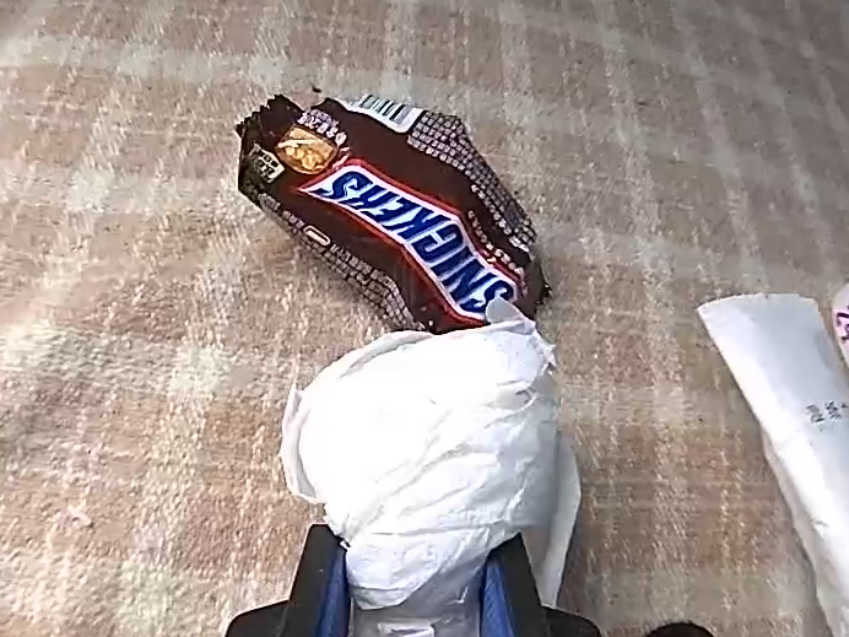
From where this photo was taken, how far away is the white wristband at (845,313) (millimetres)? 216 mm
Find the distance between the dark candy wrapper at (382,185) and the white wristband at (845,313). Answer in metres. 0.157 m
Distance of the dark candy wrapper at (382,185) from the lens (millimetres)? 168 mm
